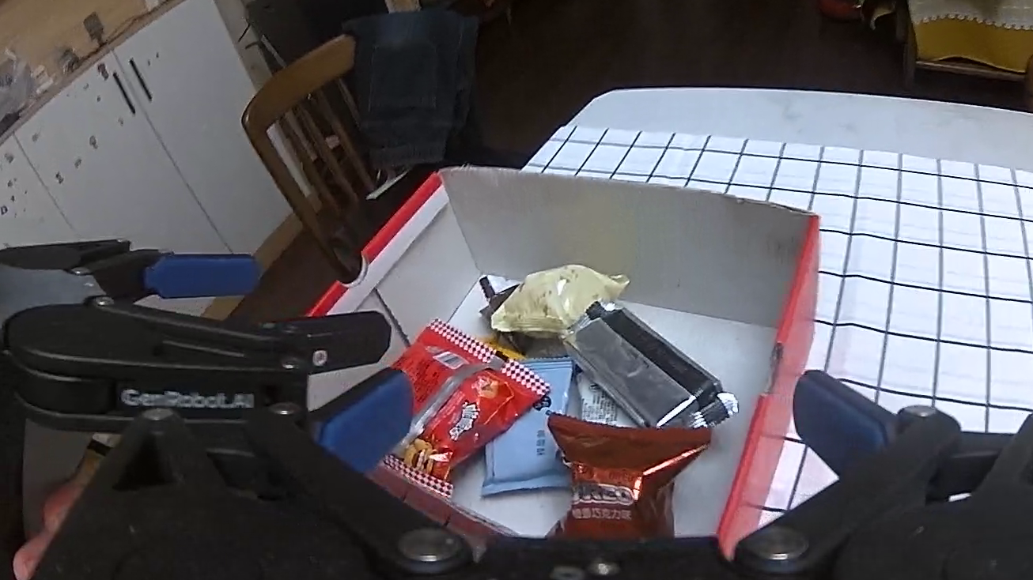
Q: At which pixel can you see a checked cloth, and how far away, in inches?
A: (1014, 293), 14.1 inches
Q: The silver packet near (642, 372) less wide than 1 inch?
A: no
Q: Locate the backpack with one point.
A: backpack not found
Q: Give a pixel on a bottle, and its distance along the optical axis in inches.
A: bottle not found
Q: What is the depth value of the cream packet? (in inches)
A: 14.5
